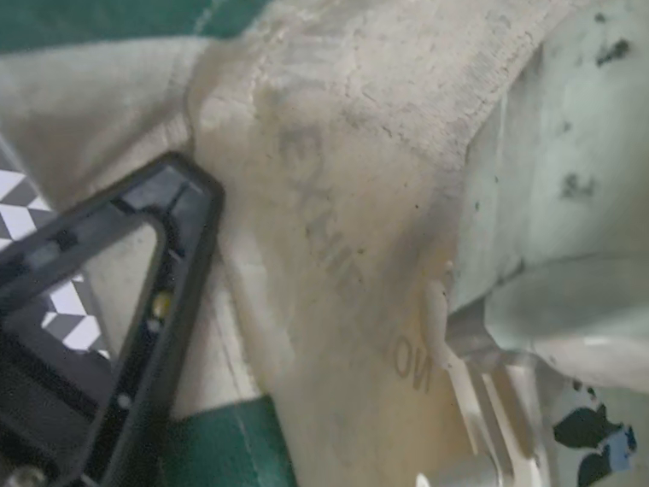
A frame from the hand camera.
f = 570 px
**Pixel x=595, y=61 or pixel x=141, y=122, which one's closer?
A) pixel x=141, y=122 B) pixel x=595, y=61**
B)

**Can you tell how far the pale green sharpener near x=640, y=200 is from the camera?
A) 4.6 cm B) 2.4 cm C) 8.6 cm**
C)

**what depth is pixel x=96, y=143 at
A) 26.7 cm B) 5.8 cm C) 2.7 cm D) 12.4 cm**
D)

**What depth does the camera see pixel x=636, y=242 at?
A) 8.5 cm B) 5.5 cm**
A)

